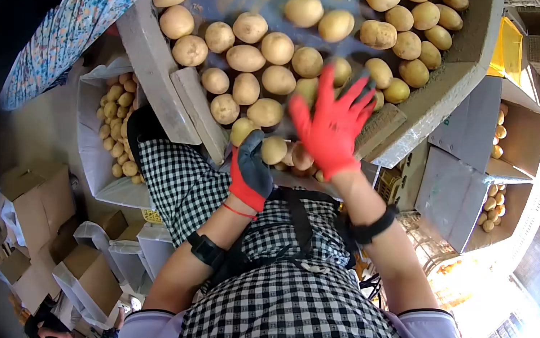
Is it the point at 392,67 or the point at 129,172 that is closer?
the point at 392,67

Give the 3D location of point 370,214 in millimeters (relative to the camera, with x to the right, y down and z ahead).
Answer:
(147, 66, 295)

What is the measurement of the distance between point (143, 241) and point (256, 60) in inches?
47.15

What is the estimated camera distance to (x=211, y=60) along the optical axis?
347mm

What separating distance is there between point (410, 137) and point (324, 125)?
14.2cm

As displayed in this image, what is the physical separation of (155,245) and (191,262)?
3.300 ft

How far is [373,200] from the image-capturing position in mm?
300

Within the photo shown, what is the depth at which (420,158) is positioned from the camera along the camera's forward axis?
61.9 centimetres

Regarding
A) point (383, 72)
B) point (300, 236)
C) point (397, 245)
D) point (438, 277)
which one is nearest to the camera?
point (397, 245)

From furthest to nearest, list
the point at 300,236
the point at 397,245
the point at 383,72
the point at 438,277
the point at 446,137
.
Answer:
the point at 438,277, the point at 446,137, the point at 300,236, the point at 383,72, the point at 397,245

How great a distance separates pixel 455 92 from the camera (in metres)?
0.242

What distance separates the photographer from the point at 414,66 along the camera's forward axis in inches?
11.28

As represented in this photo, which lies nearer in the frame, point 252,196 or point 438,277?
point 252,196

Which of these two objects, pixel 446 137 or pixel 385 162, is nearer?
pixel 385 162

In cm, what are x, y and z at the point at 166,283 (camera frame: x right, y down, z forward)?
(-16.0, 16.7, 27.3)

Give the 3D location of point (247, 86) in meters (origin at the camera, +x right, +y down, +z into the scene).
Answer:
(-0.036, -0.128, 0.328)

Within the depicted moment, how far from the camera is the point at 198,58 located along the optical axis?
12.27 inches

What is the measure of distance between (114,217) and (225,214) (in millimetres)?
1549

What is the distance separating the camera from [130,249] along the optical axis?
118.2 cm

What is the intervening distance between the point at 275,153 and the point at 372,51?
0.261m

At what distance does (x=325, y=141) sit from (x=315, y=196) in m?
0.250

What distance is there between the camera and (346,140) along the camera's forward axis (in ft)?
1.057

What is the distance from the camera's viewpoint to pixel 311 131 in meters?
0.314
